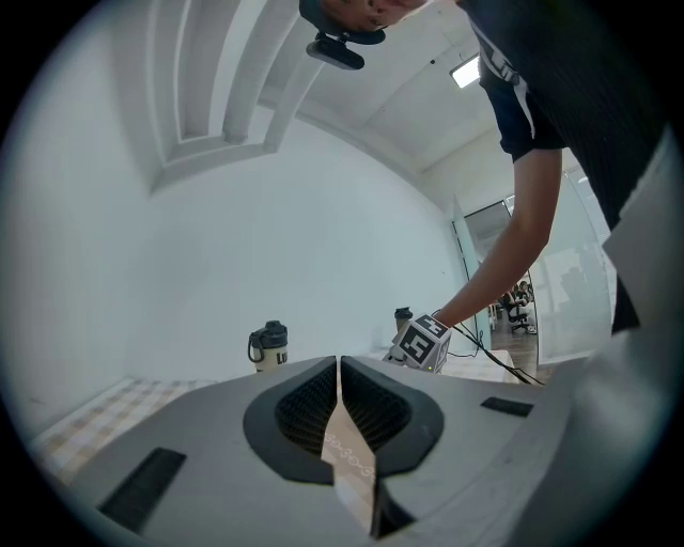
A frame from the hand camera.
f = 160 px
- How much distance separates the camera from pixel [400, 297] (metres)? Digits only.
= 1.09
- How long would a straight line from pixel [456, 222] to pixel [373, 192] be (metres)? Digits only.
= 1.72
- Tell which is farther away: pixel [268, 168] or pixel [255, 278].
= pixel [268, 168]
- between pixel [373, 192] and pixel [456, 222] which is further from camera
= pixel [456, 222]
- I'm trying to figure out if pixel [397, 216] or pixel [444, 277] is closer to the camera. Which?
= pixel [397, 216]
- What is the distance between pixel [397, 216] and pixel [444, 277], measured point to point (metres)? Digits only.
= 0.92
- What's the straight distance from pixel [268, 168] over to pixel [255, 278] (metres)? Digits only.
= 0.59
